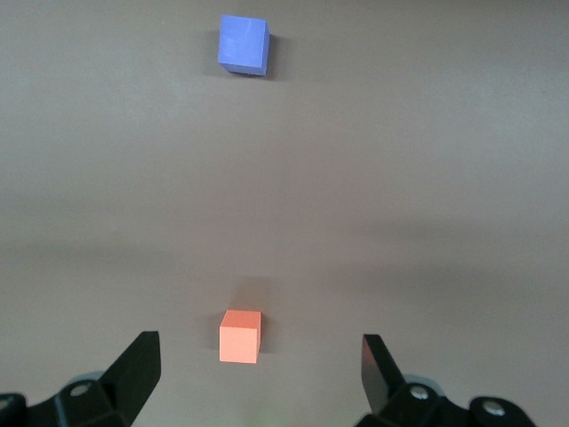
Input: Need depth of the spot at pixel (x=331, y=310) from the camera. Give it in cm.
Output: About 59.4 cm.
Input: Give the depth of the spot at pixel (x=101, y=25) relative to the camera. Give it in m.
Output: About 0.508 m.
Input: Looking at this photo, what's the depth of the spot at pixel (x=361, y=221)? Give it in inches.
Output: About 22.0 in.
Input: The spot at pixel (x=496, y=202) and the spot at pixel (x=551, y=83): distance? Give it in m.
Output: About 0.188 m.
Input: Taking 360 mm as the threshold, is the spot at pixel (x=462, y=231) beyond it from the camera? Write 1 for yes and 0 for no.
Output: 1
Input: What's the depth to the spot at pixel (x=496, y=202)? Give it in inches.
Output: About 21.4 in.
